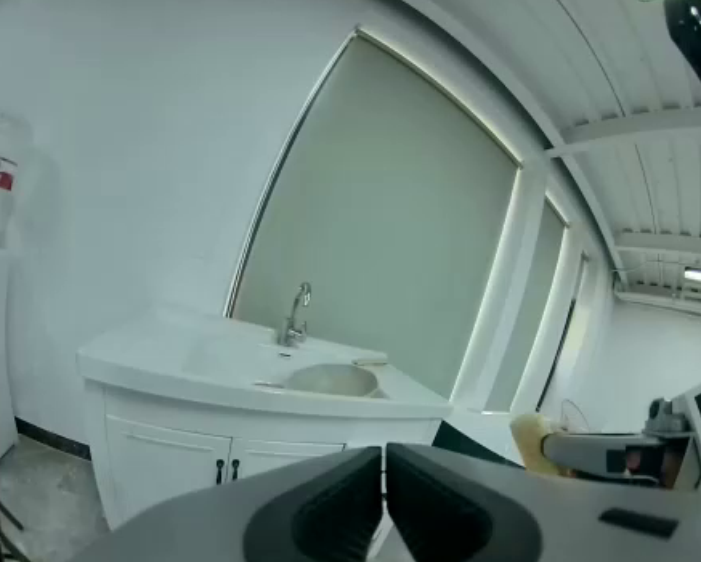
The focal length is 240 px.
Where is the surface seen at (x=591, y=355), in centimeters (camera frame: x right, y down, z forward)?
(340.1, 92.5, 234.2)

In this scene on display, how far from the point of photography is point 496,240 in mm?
1703

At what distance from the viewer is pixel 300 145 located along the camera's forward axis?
1108 mm

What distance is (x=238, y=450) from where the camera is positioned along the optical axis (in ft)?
1.489

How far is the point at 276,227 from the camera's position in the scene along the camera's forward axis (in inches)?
42.78

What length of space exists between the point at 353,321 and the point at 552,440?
112.6 centimetres

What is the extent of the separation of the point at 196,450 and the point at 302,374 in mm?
462

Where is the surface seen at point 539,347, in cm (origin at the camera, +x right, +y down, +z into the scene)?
(198.9, 64.3, 202.5)

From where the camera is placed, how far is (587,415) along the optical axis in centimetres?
209.7

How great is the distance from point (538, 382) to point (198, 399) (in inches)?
112.61

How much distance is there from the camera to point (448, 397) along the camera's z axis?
5.215 ft

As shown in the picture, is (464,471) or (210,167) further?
(210,167)

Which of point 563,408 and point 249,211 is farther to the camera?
point 563,408

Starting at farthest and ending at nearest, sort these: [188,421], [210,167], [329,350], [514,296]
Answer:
[514,296]
[329,350]
[210,167]
[188,421]

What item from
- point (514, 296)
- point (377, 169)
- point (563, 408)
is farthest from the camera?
point (563, 408)

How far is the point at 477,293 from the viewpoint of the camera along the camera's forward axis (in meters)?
1.640

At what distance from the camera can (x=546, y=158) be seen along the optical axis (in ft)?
5.427

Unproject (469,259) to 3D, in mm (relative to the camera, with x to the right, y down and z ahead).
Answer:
(820, -172, 1582)

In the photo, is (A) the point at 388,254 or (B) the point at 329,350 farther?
(A) the point at 388,254

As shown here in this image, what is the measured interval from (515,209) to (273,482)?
2209mm

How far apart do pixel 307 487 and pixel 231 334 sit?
2.854 ft

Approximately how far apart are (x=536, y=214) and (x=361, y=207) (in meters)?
1.489

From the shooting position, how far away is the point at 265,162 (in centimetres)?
90.9
